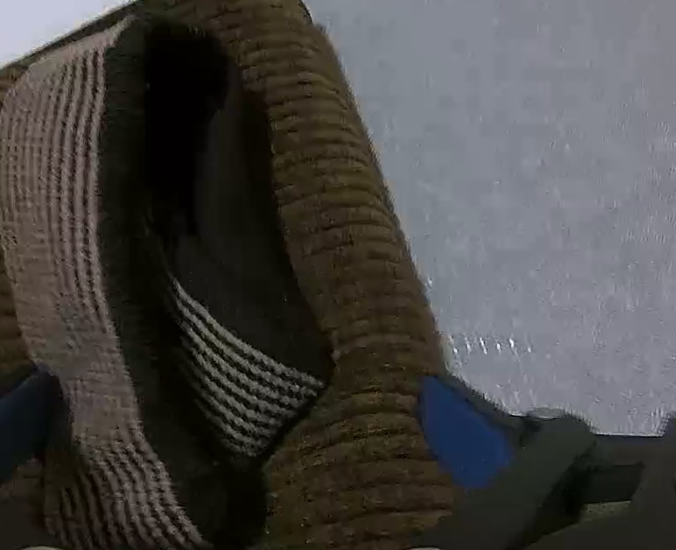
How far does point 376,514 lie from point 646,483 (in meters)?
0.069

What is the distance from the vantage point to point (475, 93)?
238mm

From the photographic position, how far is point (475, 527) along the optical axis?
2.74 inches

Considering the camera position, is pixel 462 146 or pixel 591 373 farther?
pixel 462 146

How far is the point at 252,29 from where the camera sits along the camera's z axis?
220mm

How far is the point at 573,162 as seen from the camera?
0.709 feet

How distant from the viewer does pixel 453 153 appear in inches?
9.00

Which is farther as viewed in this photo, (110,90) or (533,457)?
(110,90)

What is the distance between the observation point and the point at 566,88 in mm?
230

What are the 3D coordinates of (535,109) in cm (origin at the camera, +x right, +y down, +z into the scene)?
(7.4, -5.9, 22.9)

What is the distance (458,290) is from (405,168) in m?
0.050

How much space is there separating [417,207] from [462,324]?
0.148ft

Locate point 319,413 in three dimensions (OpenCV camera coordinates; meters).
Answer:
(-0.004, 0.031, 0.147)

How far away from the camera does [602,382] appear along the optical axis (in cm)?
18.3

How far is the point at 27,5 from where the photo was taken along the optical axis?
34.7 cm

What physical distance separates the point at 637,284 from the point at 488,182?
0.062 m

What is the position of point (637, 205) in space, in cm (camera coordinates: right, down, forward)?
(10.1, -2.1, 20.3)

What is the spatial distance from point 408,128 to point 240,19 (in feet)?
0.240

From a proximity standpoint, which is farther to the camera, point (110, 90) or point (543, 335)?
point (543, 335)

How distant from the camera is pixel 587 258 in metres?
0.201

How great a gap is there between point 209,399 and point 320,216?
2.87 inches

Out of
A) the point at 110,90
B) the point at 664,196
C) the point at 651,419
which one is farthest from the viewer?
the point at 664,196

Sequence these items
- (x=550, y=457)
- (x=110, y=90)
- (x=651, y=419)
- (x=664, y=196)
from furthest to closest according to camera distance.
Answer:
1. (x=664, y=196)
2. (x=651, y=419)
3. (x=110, y=90)
4. (x=550, y=457)
